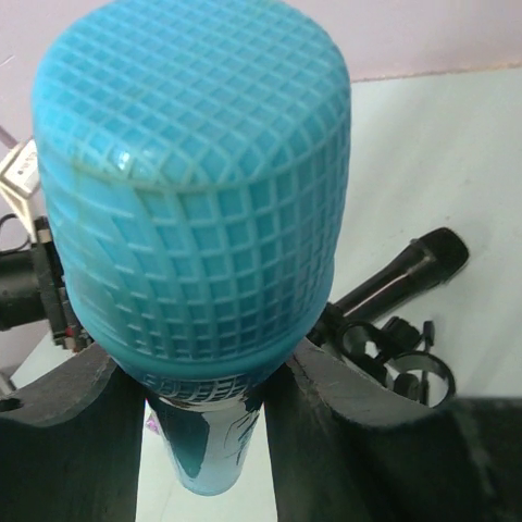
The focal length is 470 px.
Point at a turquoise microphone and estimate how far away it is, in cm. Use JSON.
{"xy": [190, 91], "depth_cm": 5.9}
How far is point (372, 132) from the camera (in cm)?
65.9
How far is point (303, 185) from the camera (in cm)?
6.2
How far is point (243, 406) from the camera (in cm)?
10.9
